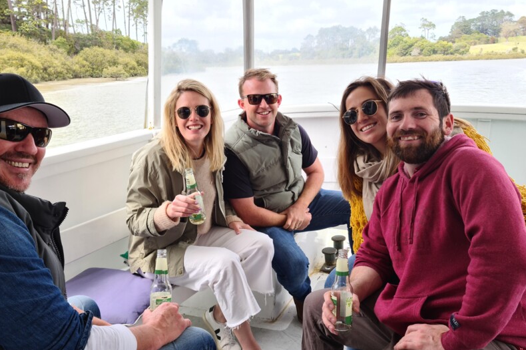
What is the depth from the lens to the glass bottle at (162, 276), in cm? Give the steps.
Opposite edges: (162, 249), (160, 305)
True size across the line of sight ≈ 22.5 cm
Apparent size = √((162 − 160)² + (305 − 249)²) = 56 px
Focal length ≈ 510 px
Distance = focal length × true size / apparent size = 510 × 22.5 / 56 = 204.9 cm
